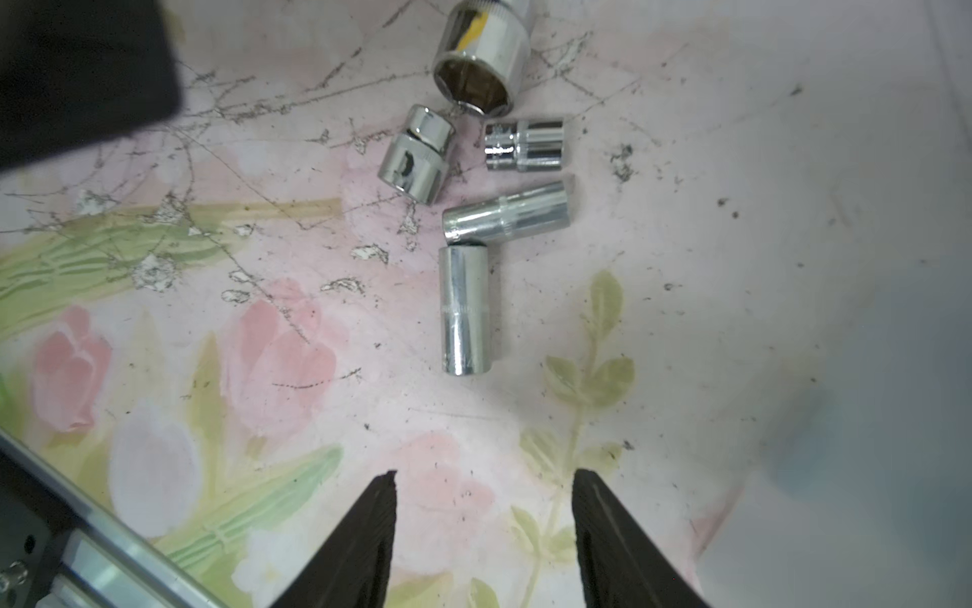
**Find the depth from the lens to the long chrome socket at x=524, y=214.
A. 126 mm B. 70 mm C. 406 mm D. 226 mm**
A.

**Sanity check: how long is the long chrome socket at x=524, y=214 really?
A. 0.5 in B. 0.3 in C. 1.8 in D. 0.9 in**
C.

